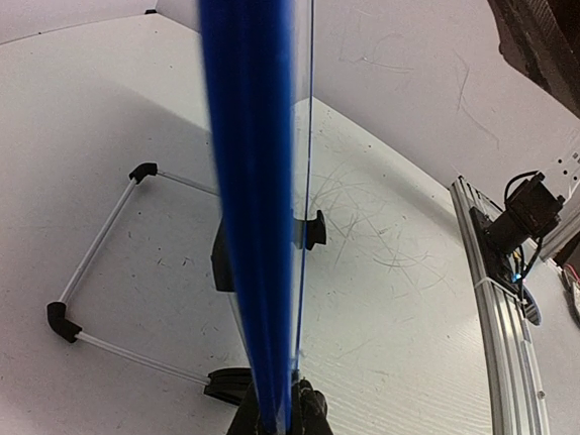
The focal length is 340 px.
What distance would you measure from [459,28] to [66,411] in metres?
0.717

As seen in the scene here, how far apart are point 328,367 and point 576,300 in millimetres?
810

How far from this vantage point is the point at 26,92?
0.263 metres

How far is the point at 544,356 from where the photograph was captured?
1.324 feet

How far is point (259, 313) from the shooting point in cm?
4.7

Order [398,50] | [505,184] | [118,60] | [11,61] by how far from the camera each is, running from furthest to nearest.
1. [505,184]
2. [398,50]
3. [118,60]
4. [11,61]

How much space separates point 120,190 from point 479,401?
0.389 metres

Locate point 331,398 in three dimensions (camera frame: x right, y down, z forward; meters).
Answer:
(0.030, 0.127, 0.218)

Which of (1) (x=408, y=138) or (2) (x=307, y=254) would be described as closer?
(2) (x=307, y=254)

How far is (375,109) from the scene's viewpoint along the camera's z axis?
0.630m

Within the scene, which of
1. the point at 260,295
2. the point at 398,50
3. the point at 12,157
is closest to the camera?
the point at 260,295

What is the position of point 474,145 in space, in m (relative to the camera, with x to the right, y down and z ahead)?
(0.373, -0.144, 0.617)

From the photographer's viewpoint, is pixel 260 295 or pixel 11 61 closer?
pixel 260 295

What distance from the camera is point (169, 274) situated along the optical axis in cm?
22.0

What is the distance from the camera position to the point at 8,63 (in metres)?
0.274

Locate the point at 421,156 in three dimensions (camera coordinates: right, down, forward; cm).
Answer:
(26.8, -12.3, 65.7)

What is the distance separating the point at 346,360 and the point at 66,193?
24.7cm

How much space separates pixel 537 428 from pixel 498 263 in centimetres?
27.6

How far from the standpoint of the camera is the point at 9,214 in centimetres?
17.9

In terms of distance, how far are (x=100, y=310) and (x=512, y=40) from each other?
0.825ft

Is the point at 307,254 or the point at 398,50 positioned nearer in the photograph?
the point at 307,254

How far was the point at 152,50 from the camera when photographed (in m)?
0.452

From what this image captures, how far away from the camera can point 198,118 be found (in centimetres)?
37.6
